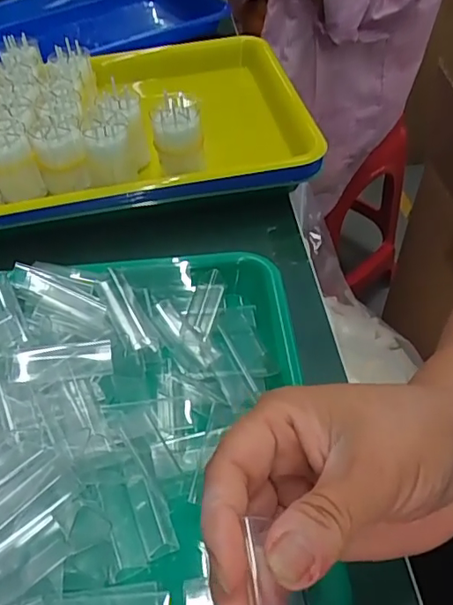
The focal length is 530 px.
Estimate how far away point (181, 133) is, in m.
0.42
